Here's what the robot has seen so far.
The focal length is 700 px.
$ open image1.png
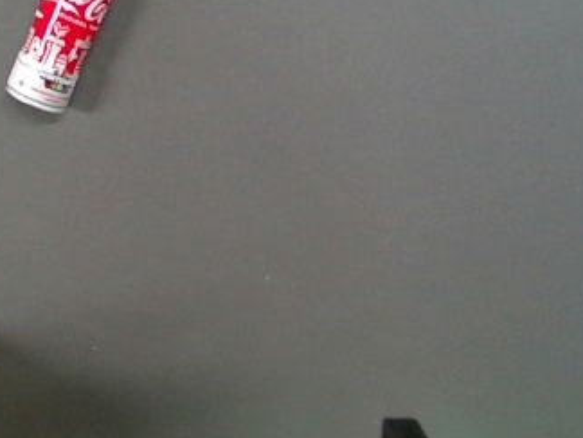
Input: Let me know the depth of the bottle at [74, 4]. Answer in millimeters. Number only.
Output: 523
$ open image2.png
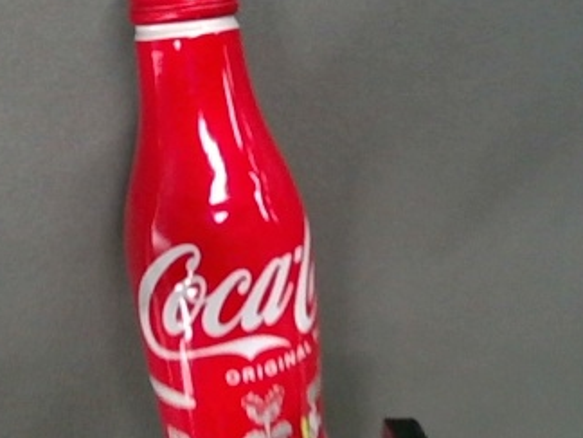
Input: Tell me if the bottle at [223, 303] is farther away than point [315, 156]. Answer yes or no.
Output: No.
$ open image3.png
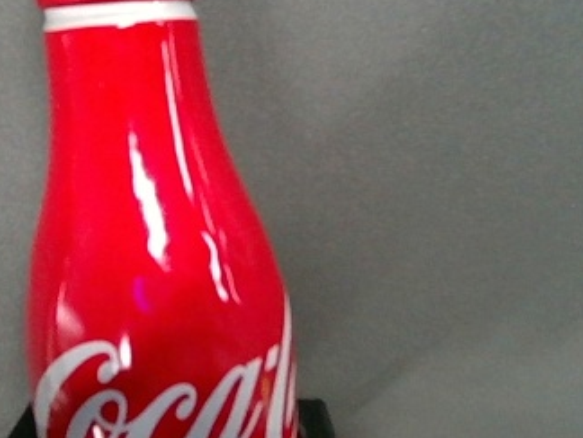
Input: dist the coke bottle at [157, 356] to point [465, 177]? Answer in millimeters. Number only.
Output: 90
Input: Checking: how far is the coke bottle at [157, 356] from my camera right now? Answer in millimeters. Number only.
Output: 106
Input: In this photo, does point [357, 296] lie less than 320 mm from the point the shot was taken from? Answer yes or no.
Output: Yes.
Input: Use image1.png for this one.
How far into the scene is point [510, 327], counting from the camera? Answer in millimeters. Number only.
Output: 681
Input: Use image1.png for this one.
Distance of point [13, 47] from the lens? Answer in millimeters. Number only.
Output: 575
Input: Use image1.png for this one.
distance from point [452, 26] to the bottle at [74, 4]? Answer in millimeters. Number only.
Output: 317
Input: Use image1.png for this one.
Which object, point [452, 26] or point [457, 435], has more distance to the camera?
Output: point [457, 435]
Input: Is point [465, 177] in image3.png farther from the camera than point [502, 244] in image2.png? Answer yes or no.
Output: No.
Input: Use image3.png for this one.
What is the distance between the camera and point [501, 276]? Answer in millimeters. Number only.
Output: 173
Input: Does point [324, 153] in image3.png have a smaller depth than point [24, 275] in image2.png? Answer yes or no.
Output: Yes.
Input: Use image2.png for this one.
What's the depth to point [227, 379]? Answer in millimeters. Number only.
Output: 175
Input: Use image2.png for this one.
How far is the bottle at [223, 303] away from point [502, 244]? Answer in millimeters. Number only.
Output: 117
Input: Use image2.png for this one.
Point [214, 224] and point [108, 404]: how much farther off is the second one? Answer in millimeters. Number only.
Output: 59
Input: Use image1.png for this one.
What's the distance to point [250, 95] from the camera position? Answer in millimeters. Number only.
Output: 604
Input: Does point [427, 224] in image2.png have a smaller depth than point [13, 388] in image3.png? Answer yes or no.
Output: No.
